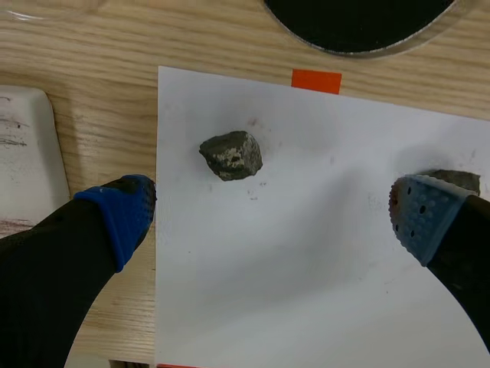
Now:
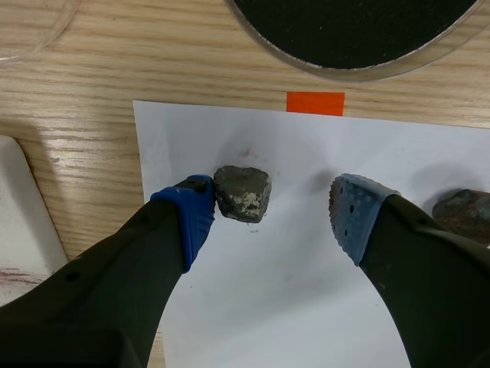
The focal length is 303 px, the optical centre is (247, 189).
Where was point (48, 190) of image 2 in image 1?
[68, 146]
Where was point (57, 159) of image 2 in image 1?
[81, 117]
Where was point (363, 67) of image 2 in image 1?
[358, 51]
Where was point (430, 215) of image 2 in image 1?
hidden
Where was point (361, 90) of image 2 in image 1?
[356, 73]
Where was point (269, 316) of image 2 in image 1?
[260, 288]
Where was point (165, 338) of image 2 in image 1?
[157, 308]
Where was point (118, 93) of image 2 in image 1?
[146, 58]
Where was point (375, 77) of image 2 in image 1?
[368, 61]
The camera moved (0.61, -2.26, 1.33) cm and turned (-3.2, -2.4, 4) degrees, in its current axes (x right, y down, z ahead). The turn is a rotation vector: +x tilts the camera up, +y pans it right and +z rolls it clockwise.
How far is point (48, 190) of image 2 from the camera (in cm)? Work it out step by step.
In image 1: (68, 146)
Lens distortion: small
Corrected for the turn = (68, 146) rotated by (3.2, 2.4, -4) degrees = (80, 142)
Shift in y = 142 - 190 = -48 px
Pixels from centre = 142 - 189 = -47 px
Depth = (focal length × move down - pixels from centre × move ahead) / shift = (303 × (-2.26) - (-47) × 1.33) / (-48) = (-684.78 - (-62.51)) / (-48) = -622.27 / (-48) = 13.0 cm
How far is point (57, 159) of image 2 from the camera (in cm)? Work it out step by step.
In image 1: (81, 117)
Lens distortion: small
Corrected for the turn = (81, 117) rotated by (3.2, 2.4, -4) degrees = (90, 112)
Shift in y = 112 - 159 = -47 px
Pixels from centre = 112 - 189 = -77 px
Depth = (focal length × move down - pixels from centre × move ahead) / shift = (303 × (-2.26) - (-77) × 1.33) / (-47) = (-684.78 - (-102.41)) / (-47) = -582.37 / (-47) = 12.4 cm
